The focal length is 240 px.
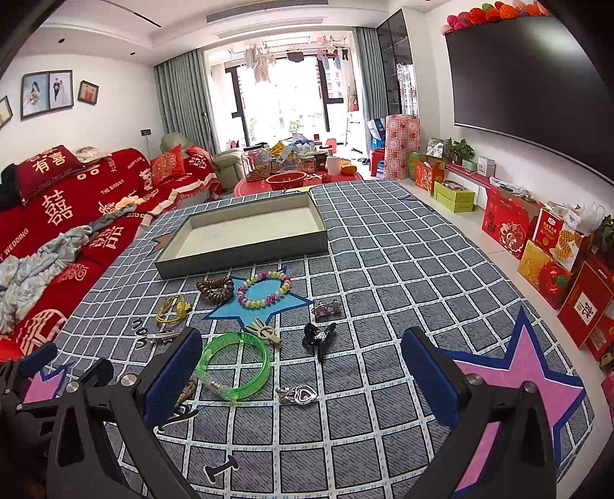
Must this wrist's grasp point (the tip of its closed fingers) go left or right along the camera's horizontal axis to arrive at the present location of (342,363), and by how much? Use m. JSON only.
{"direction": "right", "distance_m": 0.037}

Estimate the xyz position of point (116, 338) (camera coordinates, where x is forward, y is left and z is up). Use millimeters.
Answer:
(247, 261, -108)

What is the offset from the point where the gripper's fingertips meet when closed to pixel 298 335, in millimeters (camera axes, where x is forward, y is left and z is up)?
(108, 3, -39)

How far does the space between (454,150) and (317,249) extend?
2.396 metres

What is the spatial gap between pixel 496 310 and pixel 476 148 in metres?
2.327

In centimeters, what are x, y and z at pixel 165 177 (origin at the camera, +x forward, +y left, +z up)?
(194.7, 132.5, 83.9)

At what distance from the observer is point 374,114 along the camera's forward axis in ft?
9.416

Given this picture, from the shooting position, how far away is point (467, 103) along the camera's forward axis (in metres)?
1.369

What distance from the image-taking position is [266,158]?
143.6 cm

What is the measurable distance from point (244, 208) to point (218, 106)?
3.798 m

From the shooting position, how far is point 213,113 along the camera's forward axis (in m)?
2.876

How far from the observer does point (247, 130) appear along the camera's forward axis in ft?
13.731

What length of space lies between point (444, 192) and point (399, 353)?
6.599 feet

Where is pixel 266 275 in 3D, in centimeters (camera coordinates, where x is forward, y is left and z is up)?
(32.4, 4.7, -1.8)

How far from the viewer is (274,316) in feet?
0.863

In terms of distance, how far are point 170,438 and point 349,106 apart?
197.86 inches

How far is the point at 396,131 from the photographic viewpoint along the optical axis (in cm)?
218.0

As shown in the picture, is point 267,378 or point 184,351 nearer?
point 184,351

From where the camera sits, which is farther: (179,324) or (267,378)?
(179,324)

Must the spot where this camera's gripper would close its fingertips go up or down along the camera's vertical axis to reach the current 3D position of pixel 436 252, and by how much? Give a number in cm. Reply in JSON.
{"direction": "up", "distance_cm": 5.2}

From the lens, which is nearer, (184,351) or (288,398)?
(184,351)

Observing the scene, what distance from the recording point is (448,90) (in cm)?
165.5

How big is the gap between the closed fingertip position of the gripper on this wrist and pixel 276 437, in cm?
10.4

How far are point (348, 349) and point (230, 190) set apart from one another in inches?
110.17

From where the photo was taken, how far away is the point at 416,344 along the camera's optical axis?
0.286 feet

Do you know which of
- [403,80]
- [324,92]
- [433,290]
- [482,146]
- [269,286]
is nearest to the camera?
[433,290]

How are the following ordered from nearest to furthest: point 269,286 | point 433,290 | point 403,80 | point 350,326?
point 350,326
point 433,290
point 269,286
point 403,80
